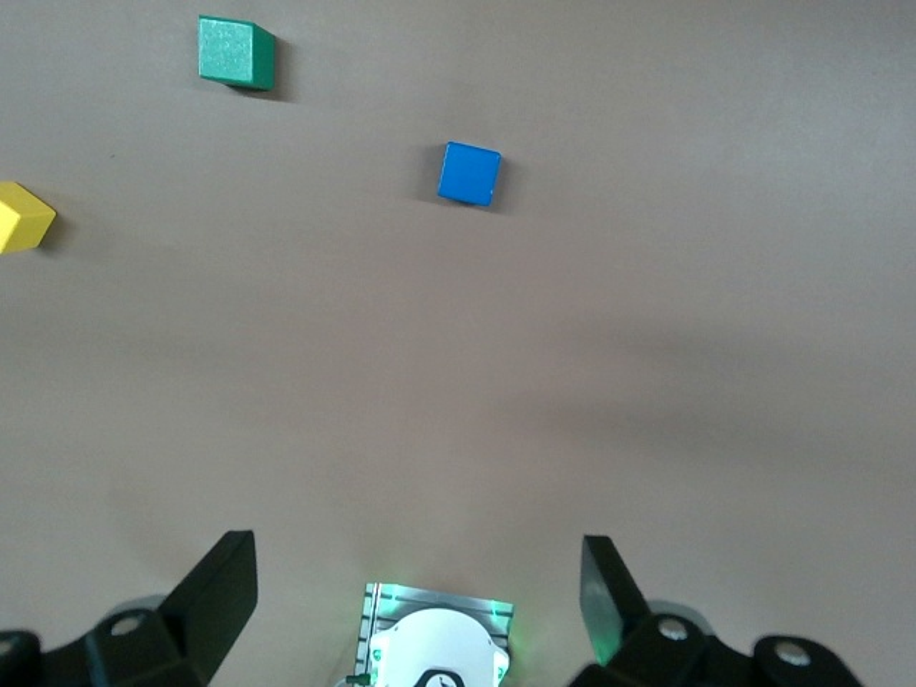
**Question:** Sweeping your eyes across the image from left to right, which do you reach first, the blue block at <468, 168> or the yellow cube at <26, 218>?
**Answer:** The yellow cube

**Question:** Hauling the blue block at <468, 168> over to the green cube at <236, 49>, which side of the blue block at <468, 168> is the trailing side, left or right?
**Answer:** Right

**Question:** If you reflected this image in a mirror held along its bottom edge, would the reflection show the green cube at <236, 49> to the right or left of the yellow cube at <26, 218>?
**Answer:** Right

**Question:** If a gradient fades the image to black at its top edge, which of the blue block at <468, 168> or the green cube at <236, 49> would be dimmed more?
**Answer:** The green cube

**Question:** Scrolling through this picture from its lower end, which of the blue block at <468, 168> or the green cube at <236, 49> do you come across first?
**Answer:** The blue block

